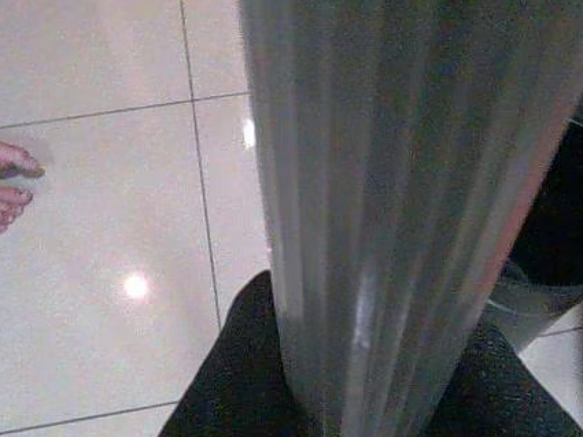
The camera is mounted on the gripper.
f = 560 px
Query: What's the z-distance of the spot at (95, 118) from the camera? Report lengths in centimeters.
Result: 104.0 cm or so.
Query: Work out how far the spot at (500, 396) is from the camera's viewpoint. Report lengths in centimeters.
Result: 6.3 cm from the camera.
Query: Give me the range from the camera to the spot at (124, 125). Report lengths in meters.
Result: Maybe 1.029 m.
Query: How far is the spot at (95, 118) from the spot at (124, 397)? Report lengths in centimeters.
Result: I'd say 53.2 cm.
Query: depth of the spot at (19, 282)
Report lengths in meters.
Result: Looks like 0.855 m.
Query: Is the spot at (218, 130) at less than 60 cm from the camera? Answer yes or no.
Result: no
